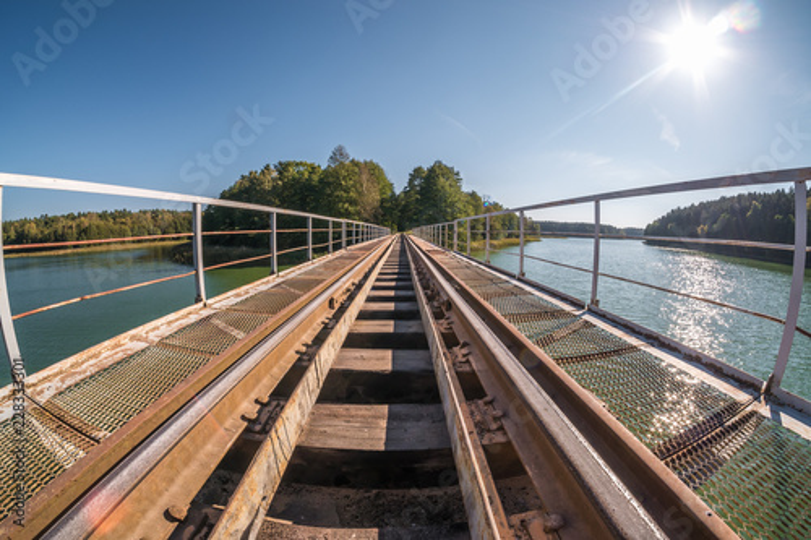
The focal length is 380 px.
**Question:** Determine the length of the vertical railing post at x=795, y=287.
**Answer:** ~1.0 m

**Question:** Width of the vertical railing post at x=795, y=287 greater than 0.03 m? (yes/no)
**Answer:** yes

